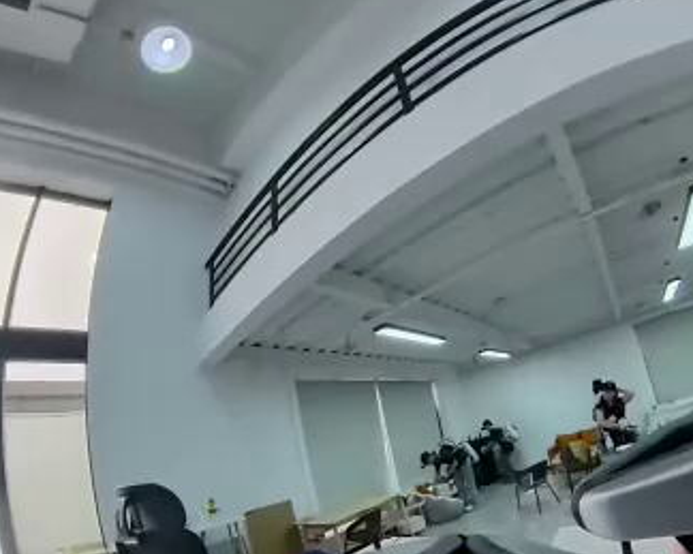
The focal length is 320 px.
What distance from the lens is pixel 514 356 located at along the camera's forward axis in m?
4.456

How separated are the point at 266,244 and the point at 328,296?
0.768 metres

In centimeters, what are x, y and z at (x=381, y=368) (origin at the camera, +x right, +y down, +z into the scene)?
(53.1, 147.2, 513.4)

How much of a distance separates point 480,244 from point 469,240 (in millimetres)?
129

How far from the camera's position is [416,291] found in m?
3.248

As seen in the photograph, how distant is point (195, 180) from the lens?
14.077 feet

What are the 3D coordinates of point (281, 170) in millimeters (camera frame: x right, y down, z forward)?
(-599, -961, 3114)

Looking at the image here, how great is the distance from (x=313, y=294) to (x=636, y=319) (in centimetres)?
434.5

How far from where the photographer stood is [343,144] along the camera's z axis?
8.202 ft

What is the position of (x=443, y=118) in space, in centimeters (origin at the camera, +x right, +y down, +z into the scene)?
(43.8, -82.1, 160.5)

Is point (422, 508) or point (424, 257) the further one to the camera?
point (422, 508)

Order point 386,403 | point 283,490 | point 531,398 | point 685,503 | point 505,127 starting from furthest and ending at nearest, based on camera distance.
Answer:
point 386,403, point 531,398, point 283,490, point 505,127, point 685,503

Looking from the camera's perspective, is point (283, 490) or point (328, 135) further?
point (283, 490)

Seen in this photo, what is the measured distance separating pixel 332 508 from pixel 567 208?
4085 millimetres

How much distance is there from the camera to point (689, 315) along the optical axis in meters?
2.845

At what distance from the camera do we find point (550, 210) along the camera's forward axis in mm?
2258

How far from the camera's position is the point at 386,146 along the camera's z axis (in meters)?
1.874

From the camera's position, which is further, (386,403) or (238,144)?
(386,403)

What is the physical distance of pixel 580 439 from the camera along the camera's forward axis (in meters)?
2.904

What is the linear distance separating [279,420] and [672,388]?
206.97 inches

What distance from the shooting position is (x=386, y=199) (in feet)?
5.762

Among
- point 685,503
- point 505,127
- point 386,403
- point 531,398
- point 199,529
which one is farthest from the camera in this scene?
point 386,403

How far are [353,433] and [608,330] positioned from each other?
13.006 feet
